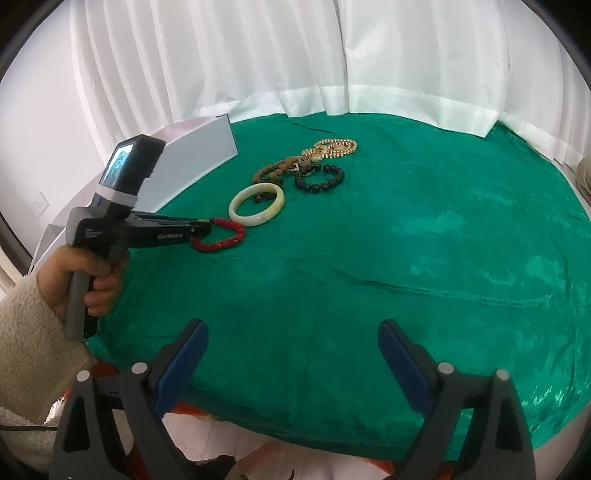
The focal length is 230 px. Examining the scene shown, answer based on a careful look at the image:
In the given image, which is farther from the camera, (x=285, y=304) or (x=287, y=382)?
(x=285, y=304)

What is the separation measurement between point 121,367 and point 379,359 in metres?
0.273

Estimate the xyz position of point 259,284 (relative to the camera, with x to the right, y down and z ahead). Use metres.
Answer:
(-0.031, 0.027, 0.208)

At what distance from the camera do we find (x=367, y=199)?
266 mm

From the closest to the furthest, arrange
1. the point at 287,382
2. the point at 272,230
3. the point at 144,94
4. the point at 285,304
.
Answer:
the point at 287,382 < the point at 285,304 < the point at 272,230 < the point at 144,94

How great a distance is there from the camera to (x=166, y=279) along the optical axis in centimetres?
23.2

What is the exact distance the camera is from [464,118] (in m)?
0.386

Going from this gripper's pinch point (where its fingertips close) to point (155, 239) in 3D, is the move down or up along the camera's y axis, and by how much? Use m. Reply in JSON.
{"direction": "up", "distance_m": 0.049}

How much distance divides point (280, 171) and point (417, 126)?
38.8 cm

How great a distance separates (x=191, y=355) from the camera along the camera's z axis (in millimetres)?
84

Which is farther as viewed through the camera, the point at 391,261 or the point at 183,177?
the point at 183,177

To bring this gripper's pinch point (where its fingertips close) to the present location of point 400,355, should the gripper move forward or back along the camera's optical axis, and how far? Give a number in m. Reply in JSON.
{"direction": "back", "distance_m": 0.049}

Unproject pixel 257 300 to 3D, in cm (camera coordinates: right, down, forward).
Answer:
(-3.1, 4.0, 19.5)

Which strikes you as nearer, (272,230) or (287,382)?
(287,382)

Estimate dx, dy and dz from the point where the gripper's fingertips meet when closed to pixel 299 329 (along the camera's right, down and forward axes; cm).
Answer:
(0.4, 2.2, 4.2)

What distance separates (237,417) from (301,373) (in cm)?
6.3

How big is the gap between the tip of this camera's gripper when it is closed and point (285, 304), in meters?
0.060

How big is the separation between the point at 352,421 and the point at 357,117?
0.628 meters

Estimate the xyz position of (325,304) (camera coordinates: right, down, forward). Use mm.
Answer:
(26, 40, 182)

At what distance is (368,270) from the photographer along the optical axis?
19.7 centimetres

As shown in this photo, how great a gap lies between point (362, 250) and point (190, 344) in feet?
0.578

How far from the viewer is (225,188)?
34.8 centimetres

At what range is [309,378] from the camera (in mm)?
144

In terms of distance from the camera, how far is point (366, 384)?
134 mm

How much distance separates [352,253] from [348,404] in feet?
0.447

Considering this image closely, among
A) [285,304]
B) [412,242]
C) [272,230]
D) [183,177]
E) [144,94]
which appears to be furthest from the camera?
[144,94]

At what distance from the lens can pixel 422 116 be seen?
18.03 inches
